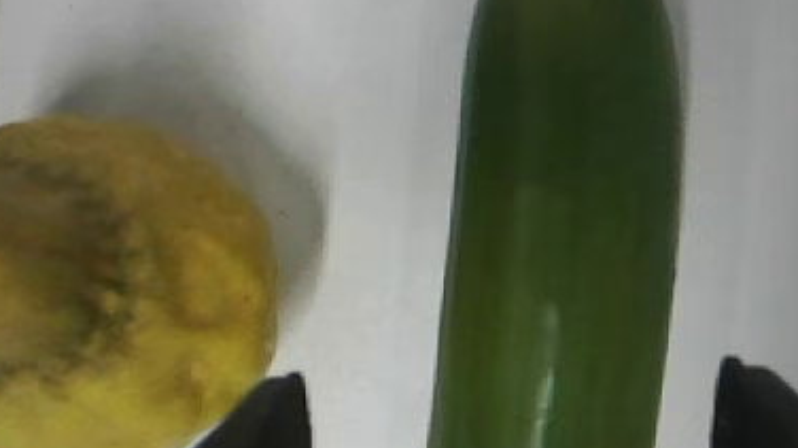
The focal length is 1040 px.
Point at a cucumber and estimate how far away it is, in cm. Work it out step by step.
Pixel: (546, 325)
Opposite edges: (440, 326), (668, 349)
Size in the image = √((668 − 440)² + (349 − 326)²) = 229 px
True size ≈ 4.6 cm
Distance from the camera = focal length × true size ÷ size in the image = 1040 × 4.6 ÷ 229 = 20.9 cm
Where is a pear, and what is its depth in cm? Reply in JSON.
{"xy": [79, 291], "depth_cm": 17.5}
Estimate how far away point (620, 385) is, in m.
0.201
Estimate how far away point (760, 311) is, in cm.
23.3
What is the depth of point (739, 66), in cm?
22.8
